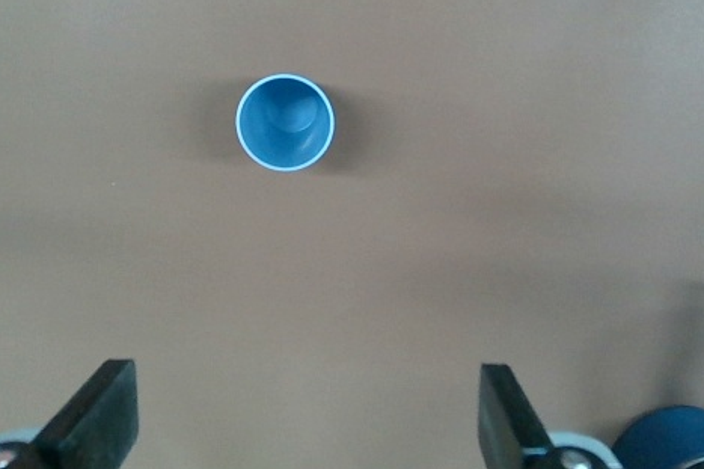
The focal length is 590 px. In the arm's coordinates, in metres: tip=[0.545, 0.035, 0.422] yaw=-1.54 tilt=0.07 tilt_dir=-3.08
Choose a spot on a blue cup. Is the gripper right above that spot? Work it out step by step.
Blue cup: at (285, 116)
Spot straight below the gripper: (335, 145)
Gap right in the picture ≈ -0.048 m
Gap up in the picture ≈ 0.029 m
Picture right, in the arm's axes = (cos(yaw), sin(yaw)) = (cos(-1.54), sin(-1.54)) = (0.031, -1.000)
Picture up, in the arm's axes = (-sin(yaw), cos(yaw)) = (1.000, 0.031)
Move = gap right × picture right + gap up × picture up = -0.048 × (0.031, -1.000) + 0.029 × (1.000, 0.031) = (0.028, 0.049) m
New position = tip + move = (0.545, 0.035) + (0.028, 0.049) = (0.573, 0.084) m
Distance to move = √(0.028² + 0.049²) = 0.056 m
Lined up (within 0.02 m)? 0.056 ≥ 0.02, so no
